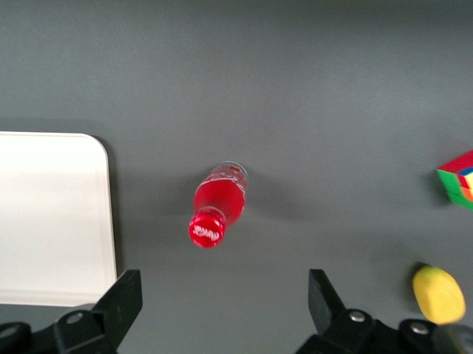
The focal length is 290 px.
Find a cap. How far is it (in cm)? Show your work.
Position in the image: (208, 225)
Edge pixels: (207, 208), (207, 247)
Apparent span = 247 - 208 = 39 px
Physical span ≈ 3.2 cm
Distance = focal length * physical span / apparent span = 290 * 3.2 / 39 = 23.8 cm
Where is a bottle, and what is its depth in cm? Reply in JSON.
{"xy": [219, 198], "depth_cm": 26.2}
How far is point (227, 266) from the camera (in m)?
0.421
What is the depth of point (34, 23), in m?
0.365
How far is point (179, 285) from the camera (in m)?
0.429
